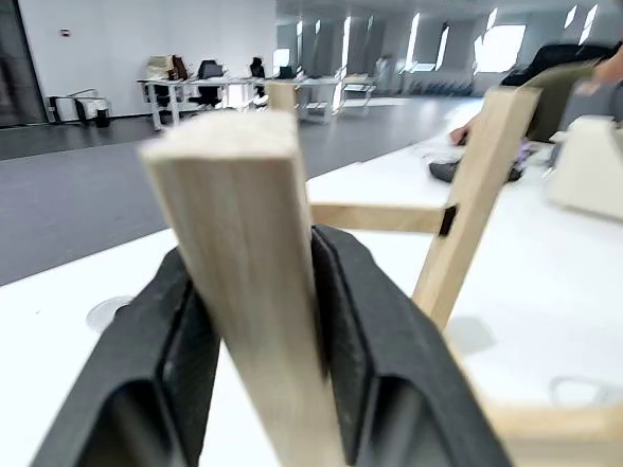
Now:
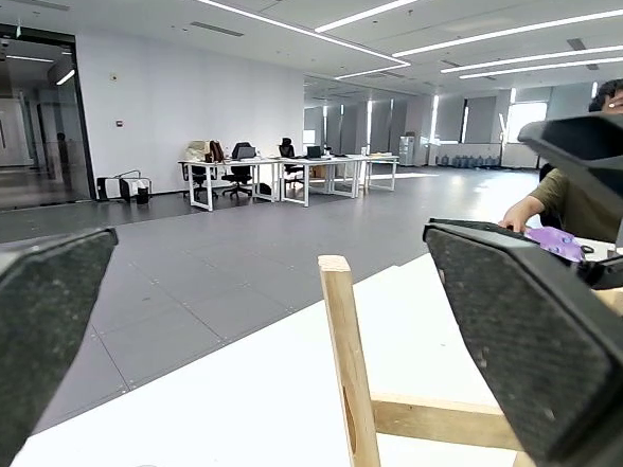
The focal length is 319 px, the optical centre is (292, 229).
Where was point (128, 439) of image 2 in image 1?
[115, 278]
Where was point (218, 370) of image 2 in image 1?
hidden
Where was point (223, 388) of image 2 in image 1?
hidden
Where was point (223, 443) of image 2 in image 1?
hidden
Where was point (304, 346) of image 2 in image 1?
hidden
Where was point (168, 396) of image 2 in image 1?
[149, 253]
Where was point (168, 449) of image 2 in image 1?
hidden
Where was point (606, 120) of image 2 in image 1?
moved
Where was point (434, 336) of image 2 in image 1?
hidden
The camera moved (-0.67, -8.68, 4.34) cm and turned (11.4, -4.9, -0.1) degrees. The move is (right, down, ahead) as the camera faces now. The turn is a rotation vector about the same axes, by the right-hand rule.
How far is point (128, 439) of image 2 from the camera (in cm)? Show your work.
Match in image 1: (115, 278)
Lens distortion: small
Without the rotation = (115, 278) rotated by (-11.4, 4.9, 0.1) degrees = (141, 342)
Parallax in y = 342 - 439 = -97 px
Pixels from centre = 342 - 229 = 113 px
Depth = (focal length * move down - pixels from centre * move ahead) / parallax = (319 * (-8.68) - 113 * 4.34) / (-97) = (-2768.92 - 490.42) / (-97) = -3259.34 / (-97) = 33.6 cm
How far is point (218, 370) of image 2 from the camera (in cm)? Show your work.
Match in image 1: hidden, so can't triangulate
Estimated depth: about 44.7 cm
